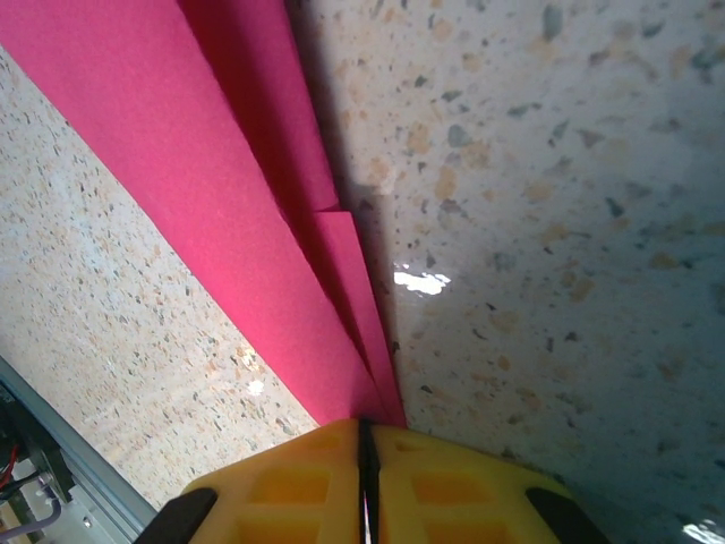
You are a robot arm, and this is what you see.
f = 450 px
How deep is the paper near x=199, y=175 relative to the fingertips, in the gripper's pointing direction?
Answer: Approximately 0.7 in.
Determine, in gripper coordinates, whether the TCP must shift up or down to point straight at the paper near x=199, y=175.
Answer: Up.
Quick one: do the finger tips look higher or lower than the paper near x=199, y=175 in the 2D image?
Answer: Lower.
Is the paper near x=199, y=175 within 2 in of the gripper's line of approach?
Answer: nope
